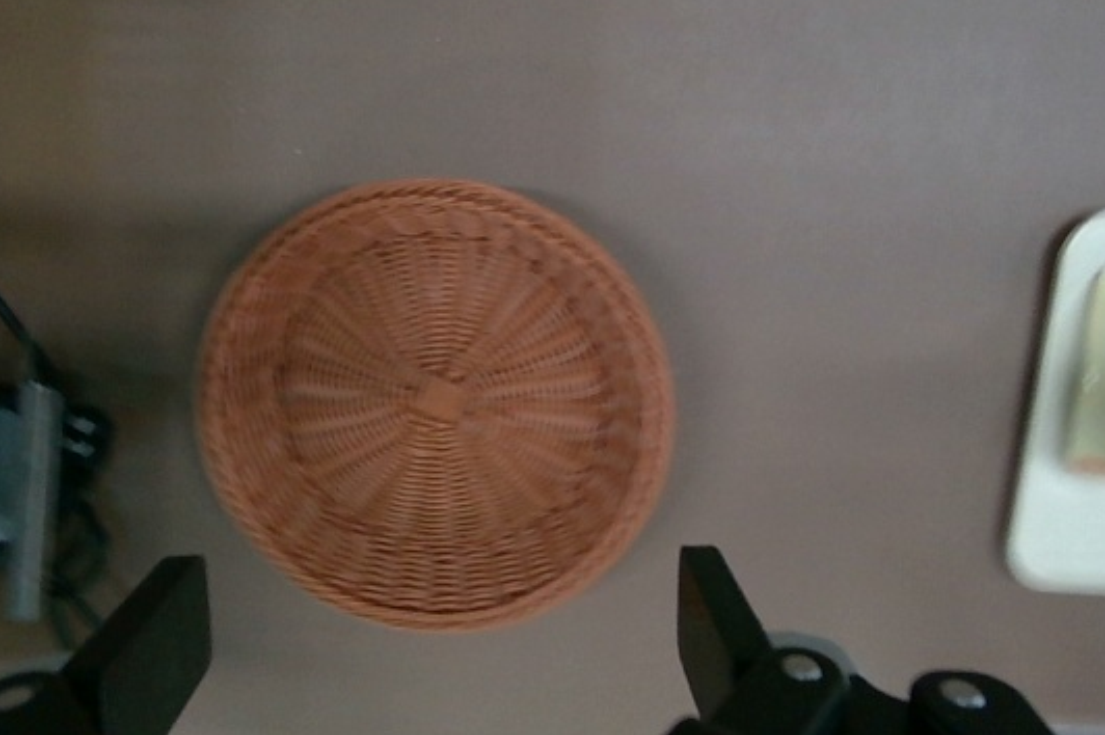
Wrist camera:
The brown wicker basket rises 0.054 m from the work surface.
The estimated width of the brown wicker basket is 0.292 m.
